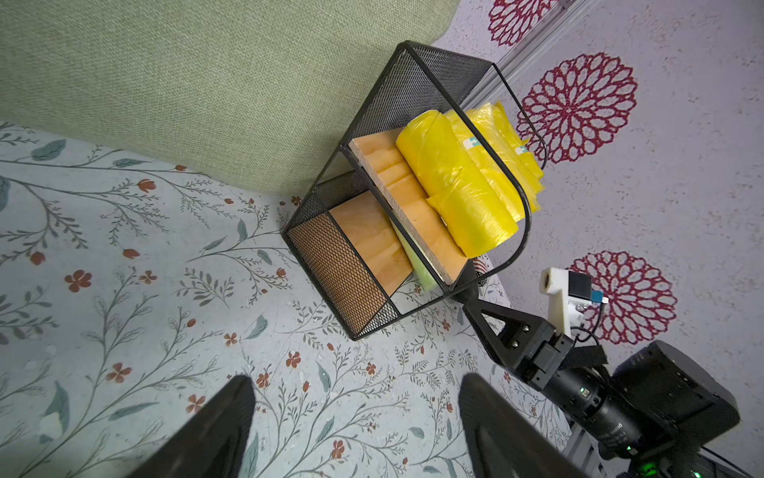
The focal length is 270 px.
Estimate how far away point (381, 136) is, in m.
0.268
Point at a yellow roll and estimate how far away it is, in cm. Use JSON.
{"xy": [462, 198], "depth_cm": 23.7}
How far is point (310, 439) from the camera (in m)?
0.263
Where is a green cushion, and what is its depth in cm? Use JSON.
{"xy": [229, 88], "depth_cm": 21.3}
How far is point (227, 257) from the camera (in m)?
0.293
